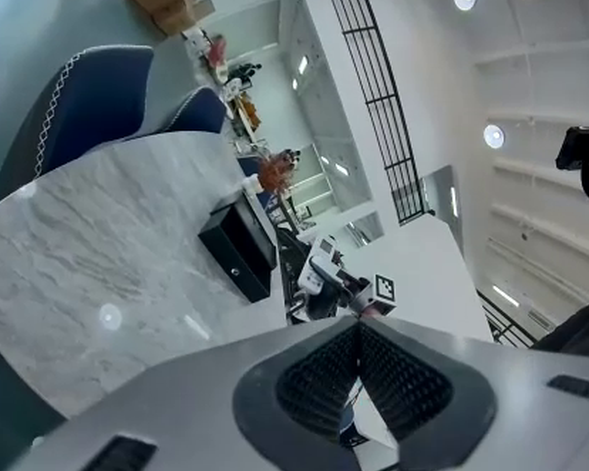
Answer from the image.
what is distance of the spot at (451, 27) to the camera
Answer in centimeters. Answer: It's roughly 249cm from the lens.
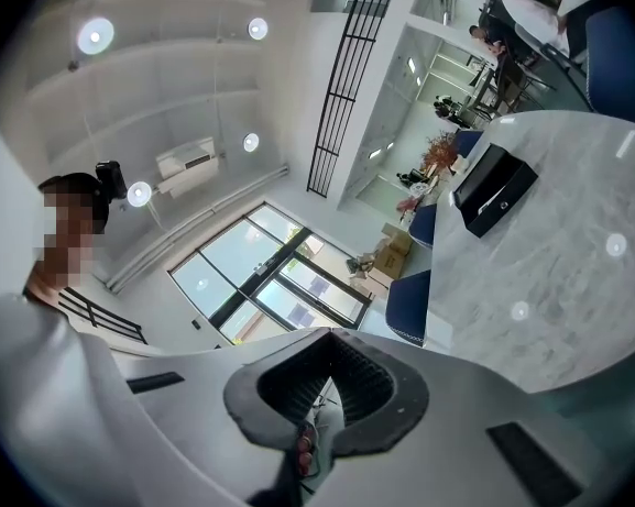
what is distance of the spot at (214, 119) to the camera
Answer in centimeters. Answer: It's roughly 310cm from the lens.
